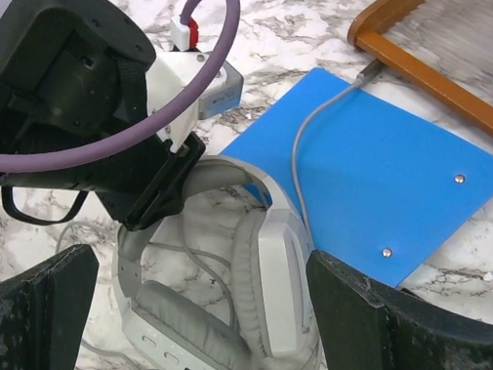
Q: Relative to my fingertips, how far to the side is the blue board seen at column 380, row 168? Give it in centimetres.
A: Laterally, the blue board seen at column 380, row 168 lies away from the gripper tips by 16 cm to the right.
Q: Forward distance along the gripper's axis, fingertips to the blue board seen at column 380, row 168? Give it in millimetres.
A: Along the tool axis, the blue board seen at column 380, row 168 sits beyond the tool tip by 175 mm.
